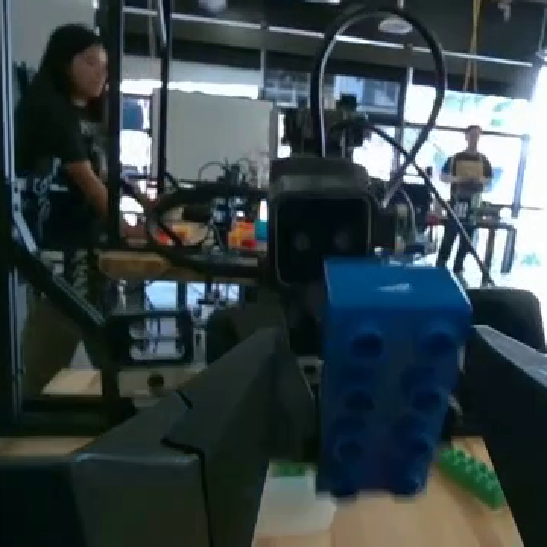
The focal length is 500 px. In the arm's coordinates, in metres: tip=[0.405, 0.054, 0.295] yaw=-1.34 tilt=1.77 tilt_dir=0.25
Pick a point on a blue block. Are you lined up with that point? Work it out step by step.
Blue block: at (391, 373)
Where the gripper would land if lowered vertically: (387, 355)
Error right in the image ≈ 0.002 m
Error up in the image ≈ 0.001 m
Image right, in the arm's axes = (cos(yaw), sin(yaw)) = (cos(-1.34), sin(-1.34)) = (0.229, -0.973)
Image up, in the arm's axes = (-sin(yaw), cos(yaw)) = (0.973, 0.229)
Move = error right * image right + error up * image up = 0.002 * (0.229, -0.973) + 0.001 * (0.973, 0.229) = (0.001, -0.002) m
New position = tip + move = (0.405, 0.054) + (0.001, -0.002) = (0.406, 0.052) m
Length of the move = sqrt(0.001^2 + (-0.002)^2) = 0.002 m
Lined up (within 0.02 m)? 0.002 < 0.02, so yes
